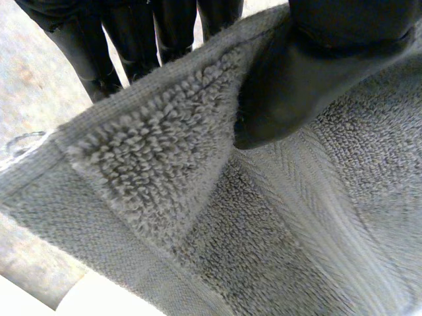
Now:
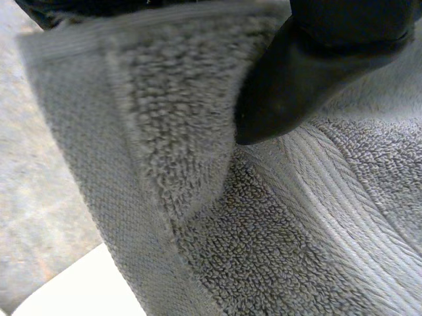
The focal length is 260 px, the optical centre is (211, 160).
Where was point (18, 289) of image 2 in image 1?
[57, 290]
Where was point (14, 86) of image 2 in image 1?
[23, 124]
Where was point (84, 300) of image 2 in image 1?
[111, 291]
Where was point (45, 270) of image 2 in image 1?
[77, 272]
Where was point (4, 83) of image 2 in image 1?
[15, 123]
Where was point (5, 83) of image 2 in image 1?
[15, 122]
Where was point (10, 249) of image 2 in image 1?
[46, 258]
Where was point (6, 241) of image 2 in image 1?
[41, 252]
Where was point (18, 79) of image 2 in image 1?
[25, 117]
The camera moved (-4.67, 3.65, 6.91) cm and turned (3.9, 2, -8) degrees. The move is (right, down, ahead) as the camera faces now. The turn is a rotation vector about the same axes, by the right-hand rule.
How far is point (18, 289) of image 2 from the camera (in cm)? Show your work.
Match in image 1: (57, 290)
Lens distortion: small
With the camera's turn undone = (57, 290) rotated by (-3.9, -2, 8) degrees = (20, 291)
Parallax in x = 20 - 18 = 2 px, too small to triangulate
Estimated depth ≈ 48.5 cm
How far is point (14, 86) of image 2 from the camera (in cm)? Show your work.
Match in image 1: (23, 124)
Lens distortion: small
With the camera's turn undone = (23, 124) rotated by (-3.9, -2, 8) degrees = (17, 114)
Parallax in y = 114 - 86 = 28 px
Pixels from centre = 114 - 160 = -46 px
Depth = (focal length · move down - pixels from centre · move ahead) / parallax = (260 · 3.65 - (-46) · 6.91) / 28 = (949 - (-317.86)) / 28 = 1266.86 / 28 = 45.2 cm
